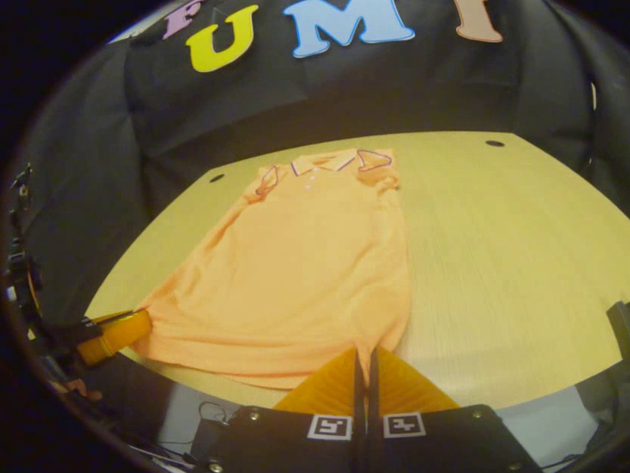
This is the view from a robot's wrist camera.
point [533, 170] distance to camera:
32.6 cm
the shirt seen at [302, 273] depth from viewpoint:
27.1 cm
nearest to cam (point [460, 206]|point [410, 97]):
point [460, 206]
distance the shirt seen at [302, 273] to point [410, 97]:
64.4 cm
